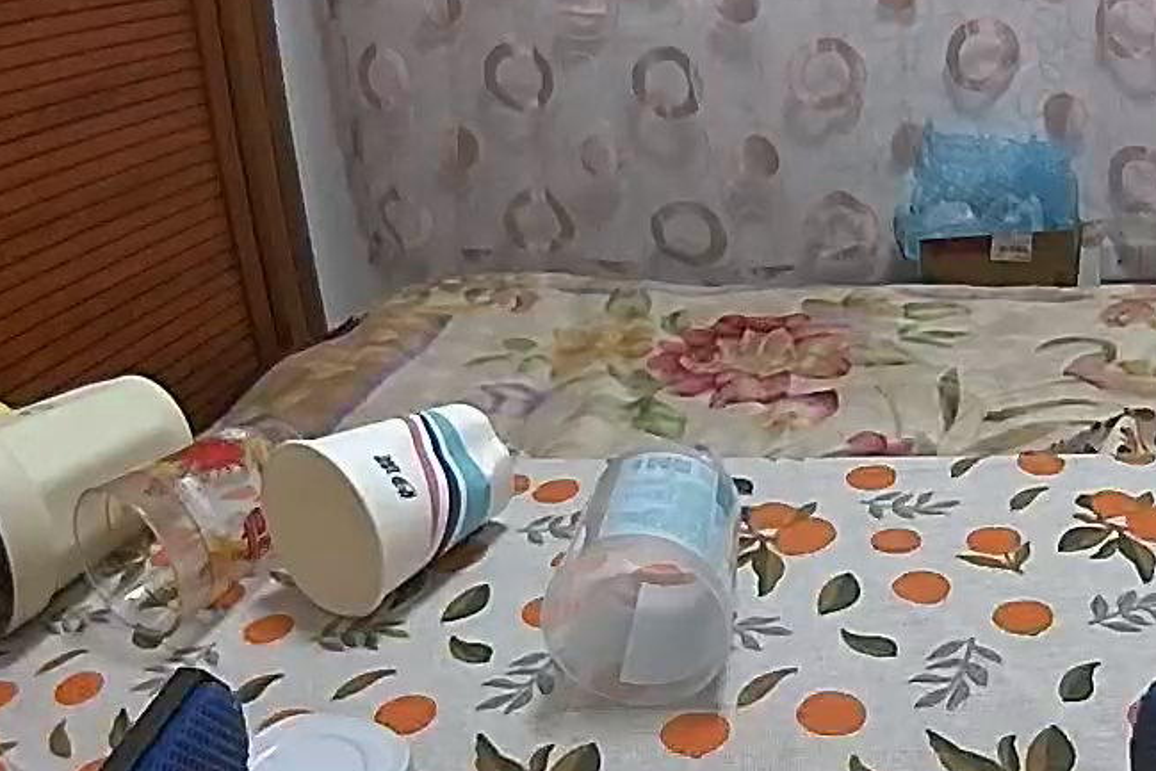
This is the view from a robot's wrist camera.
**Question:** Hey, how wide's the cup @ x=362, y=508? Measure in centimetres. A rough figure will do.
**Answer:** 6 cm

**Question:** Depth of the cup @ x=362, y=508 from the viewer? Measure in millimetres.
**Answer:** 373 mm

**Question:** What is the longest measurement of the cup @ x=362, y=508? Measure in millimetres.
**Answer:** 94 mm

